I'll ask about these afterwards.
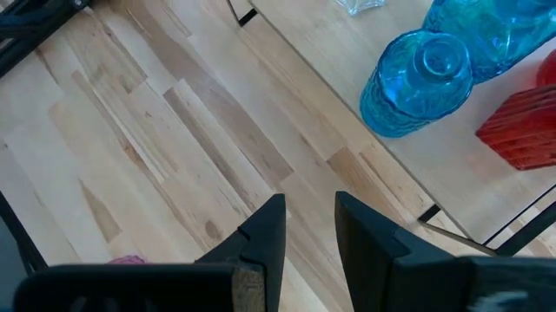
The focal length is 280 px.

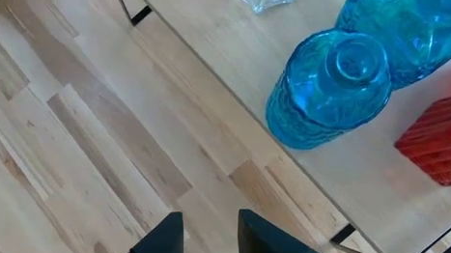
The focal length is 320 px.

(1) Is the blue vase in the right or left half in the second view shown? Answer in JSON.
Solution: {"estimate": "right"}
